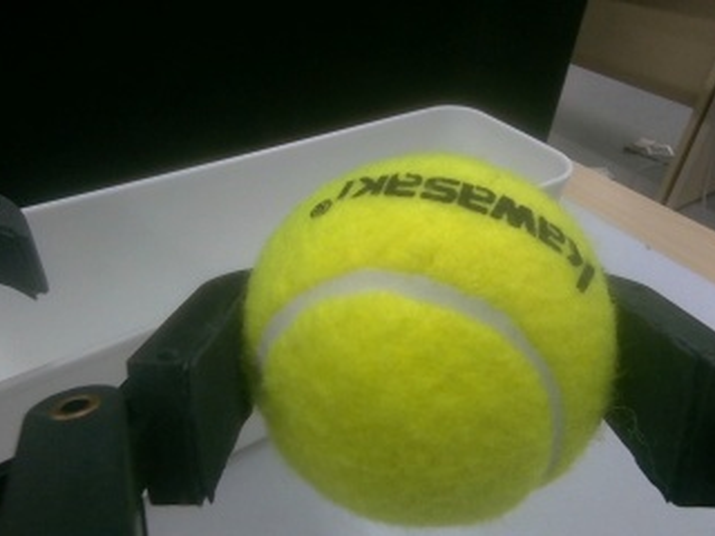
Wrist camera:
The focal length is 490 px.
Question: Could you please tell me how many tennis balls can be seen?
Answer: Just one.

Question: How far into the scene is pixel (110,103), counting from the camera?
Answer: 40.2 inches

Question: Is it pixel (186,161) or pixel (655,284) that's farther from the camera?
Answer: Pixel (186,161)

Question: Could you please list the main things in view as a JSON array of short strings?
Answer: ["tennis ball", "dark gripper fingers", "white tray", "white tabletop with a wooden edge", "black panel"]

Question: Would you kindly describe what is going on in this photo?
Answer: A dark gripper is holding a bright yellow-green tennis ball with black lettering on it. Behind the ball is a white tray with rounded corners on a pale surface. A large black area fills the upper background, and a bit of floor and wooden furniture shows at the upper right.

